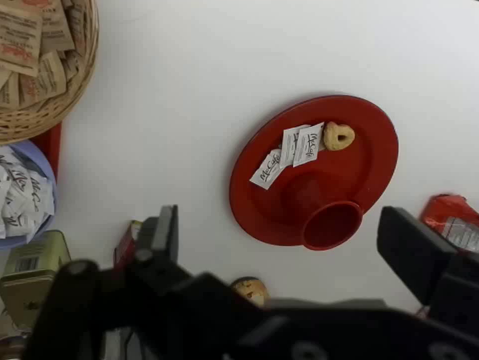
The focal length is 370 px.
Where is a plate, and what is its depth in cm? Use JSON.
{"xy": [374, 143], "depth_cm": 52.9}
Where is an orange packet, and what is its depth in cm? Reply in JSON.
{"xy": [476, 237], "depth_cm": 59.9}
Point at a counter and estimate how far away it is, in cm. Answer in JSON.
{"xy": [157, 100], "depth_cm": 44.5}
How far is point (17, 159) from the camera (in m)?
0.402
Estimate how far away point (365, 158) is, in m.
0.547
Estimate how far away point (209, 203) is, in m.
0.542
